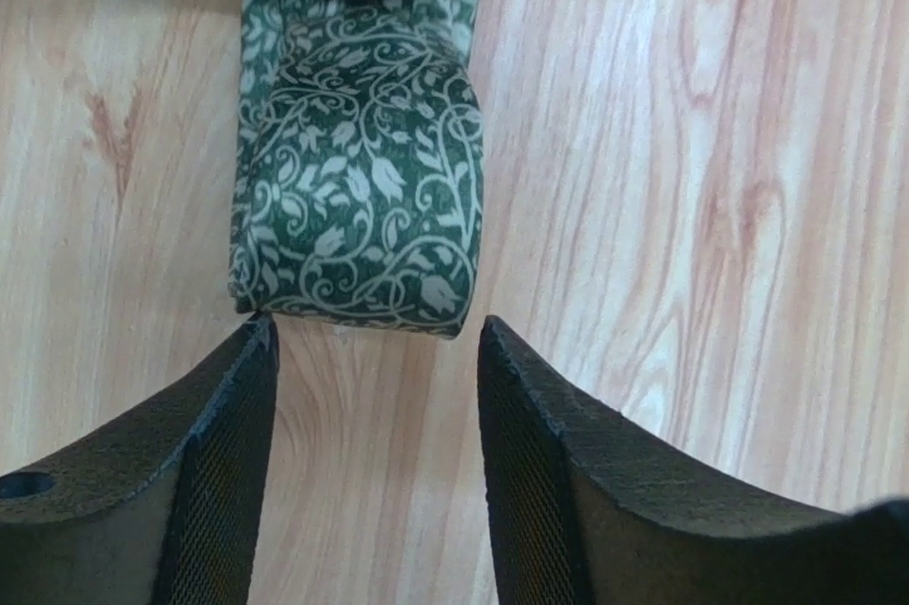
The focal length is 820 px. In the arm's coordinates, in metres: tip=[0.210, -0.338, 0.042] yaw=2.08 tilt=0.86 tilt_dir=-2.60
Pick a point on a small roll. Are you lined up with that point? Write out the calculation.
Small roll: at (364, 180)
Where the gripper would land if it went straight down: (383, 317)
Gap right in the image ≈ -0.001 m
Gap up in the image ≈ 0.028 m
Image right, in the arm's axes = (cos(yaw), sin(yaw)) = (cos(2.08), sin(2.08)) = (-0.487, 0.873)
Image up, in the arm's axes = (-sin(yaw), cos(yaw)) = (-0.873, -0.487)
Move = gap right · image right + gap up · image up = -0.001 · (-0.487, 0.873) + 0.028 · (-0.873, -0.487) = (-0.024, -0.015) m
Target = tip + move = (0.210, -0.338) + (-0.024, -0.015) = (0.186, -0.353) m
Distance to move = √((-0.024)² + (-0.015)²) = 0.028 m
Lined up (within 0.02 m)? 0.028 ≥ 0.02, so no
